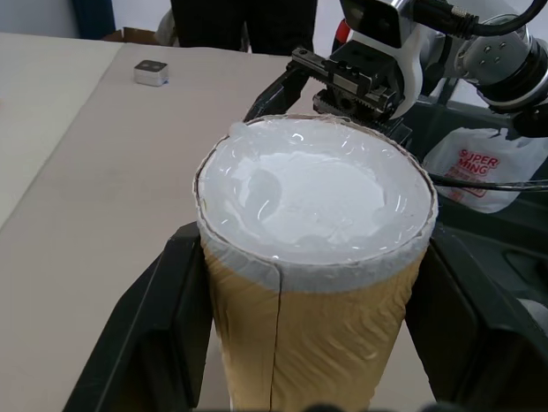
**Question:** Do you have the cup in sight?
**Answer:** Yes.

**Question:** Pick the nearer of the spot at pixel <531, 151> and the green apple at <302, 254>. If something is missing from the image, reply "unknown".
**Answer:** unknown

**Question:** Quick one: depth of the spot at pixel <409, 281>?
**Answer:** 2.8 inches.

